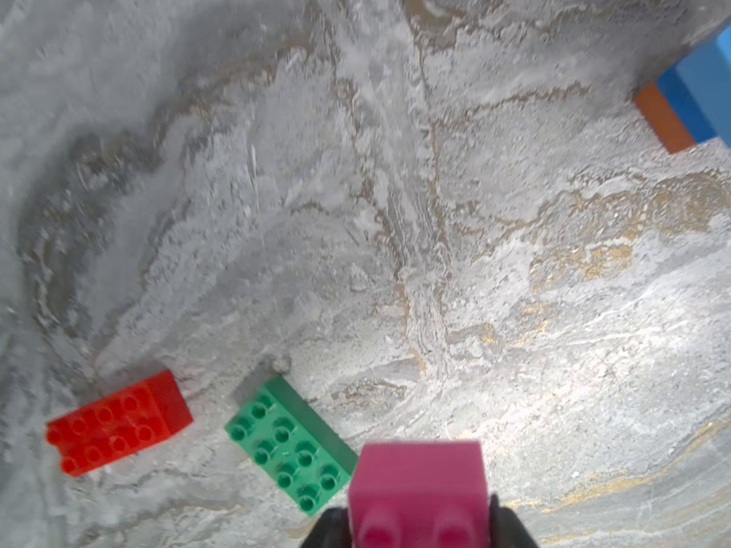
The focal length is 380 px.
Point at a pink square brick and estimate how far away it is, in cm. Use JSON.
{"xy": [419, 505], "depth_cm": 8.5}
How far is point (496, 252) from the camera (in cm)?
19.1
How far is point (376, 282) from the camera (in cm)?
19.8
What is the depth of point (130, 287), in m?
0.209
